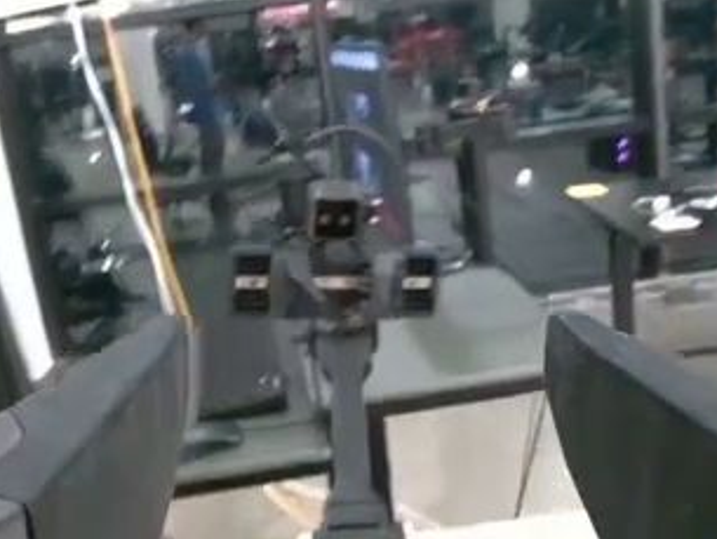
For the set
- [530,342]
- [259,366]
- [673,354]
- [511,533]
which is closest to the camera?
[511,533]

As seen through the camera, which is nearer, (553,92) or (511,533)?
(511,533)

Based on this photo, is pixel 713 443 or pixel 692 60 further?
pixel 692 60

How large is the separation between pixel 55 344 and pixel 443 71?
7.734ft

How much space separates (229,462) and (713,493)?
117.6cm

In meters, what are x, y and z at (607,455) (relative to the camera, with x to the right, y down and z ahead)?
(0.029, 0.021, 0.092)

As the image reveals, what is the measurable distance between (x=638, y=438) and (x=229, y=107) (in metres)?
3.777

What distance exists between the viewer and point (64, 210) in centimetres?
372.2

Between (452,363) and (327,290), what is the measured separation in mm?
635

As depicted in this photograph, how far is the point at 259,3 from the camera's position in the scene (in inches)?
141.15

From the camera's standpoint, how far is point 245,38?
11.904 ft

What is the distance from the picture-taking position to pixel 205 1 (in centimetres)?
354.2

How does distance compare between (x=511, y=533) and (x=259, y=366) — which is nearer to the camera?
(x=511, y=533)

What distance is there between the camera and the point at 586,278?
427.4 cm

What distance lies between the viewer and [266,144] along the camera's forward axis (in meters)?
3.789

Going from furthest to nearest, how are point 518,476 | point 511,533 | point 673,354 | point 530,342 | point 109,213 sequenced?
point 109,213 > point 673,354 > point 518,476 > point 530,342 > point 511,533

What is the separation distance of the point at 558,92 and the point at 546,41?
273 mm

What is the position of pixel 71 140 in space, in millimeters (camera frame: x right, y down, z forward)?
(-1410, -634, 3618)

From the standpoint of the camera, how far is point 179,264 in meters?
3.916

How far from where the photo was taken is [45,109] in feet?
11.672

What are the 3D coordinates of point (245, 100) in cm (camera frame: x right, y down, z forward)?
(-56.4, -84.2, 371.3)

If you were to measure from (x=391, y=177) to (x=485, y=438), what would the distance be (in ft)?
6.195

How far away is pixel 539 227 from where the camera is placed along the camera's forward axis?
4191 millimetres
